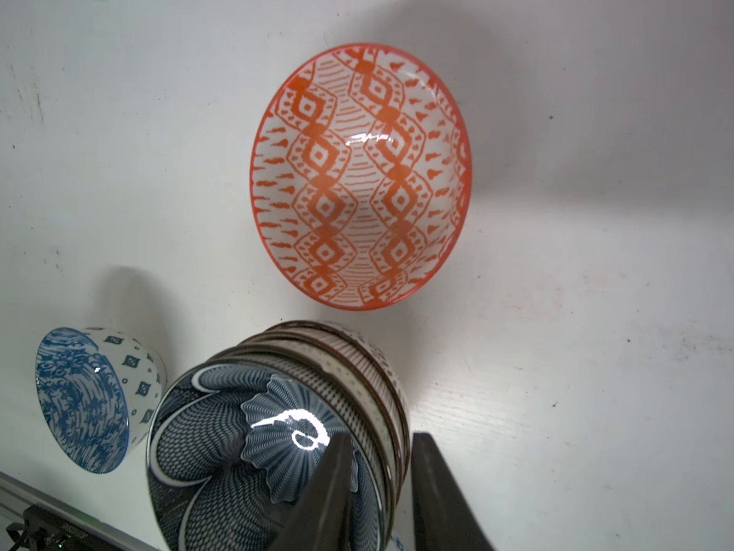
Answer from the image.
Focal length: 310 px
I need to know: is the spot at column 92, row 421 over 500 millimetres from the camera?
(A) Yes
(B) No
(B)
I need to know: is the spot at column 97, row 96 over 500 millimetres from the camera?
(A) No
(B) Yes
(A)
I need to know: is the spot at column 569, row 84 over 68 millimetres from the camera?
(A) Yes
(B) No
(A)
I need to know: is the spot at column 503, row 157 over 85 millimetres from the camera?
(A) No
(B) Yes
(B)
I need to know: is the spot at column 603, row 113 over 100 millimetres from the camera?
(A) Yes
(B) No
(A)
I need to know: is the spot at column 512, row 232 over 390 millimetres from the camera?
(A) No
(B) Yes
(A)
Estimate the real-world distance between the spot at column 603, row 113 and the spot at column 569, row 84.
(A) 11 millimetres
(B) 6 millimetres
(C) 3 millimetres
(D) 22 millimetres
(D)
